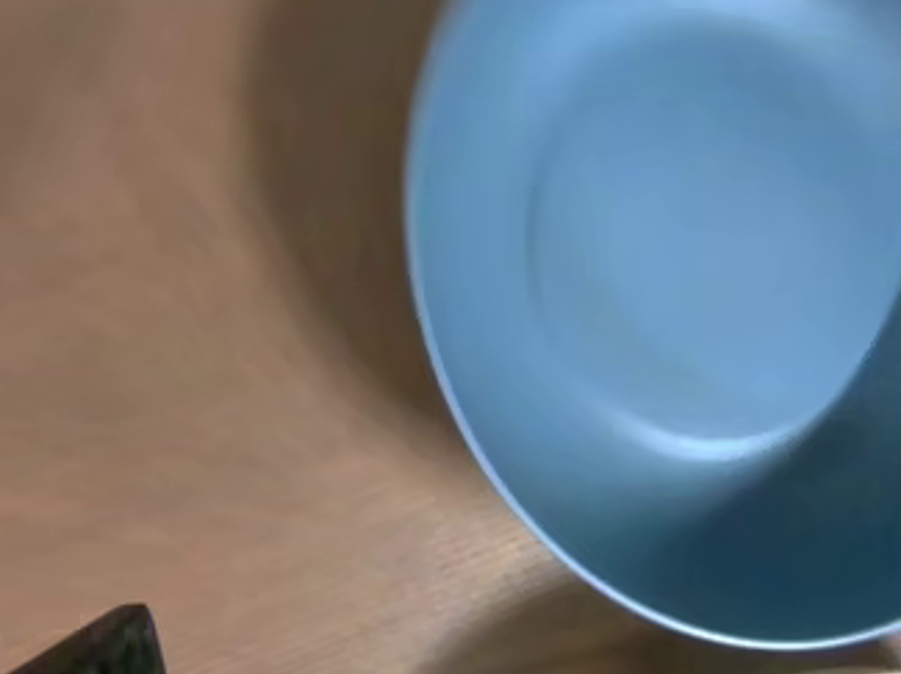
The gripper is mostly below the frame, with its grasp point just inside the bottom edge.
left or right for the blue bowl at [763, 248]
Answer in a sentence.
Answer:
To line up with the blue bowl at [763, 248], the gripper must shift right.
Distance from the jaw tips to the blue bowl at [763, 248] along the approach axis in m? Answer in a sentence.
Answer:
Only counting the approach direction, the blue bowl at [763, 248] is forward of the fingertip plane by 0.188m.
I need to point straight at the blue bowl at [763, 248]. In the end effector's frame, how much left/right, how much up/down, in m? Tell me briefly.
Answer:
Shift 0.074m right and 0.021m down.
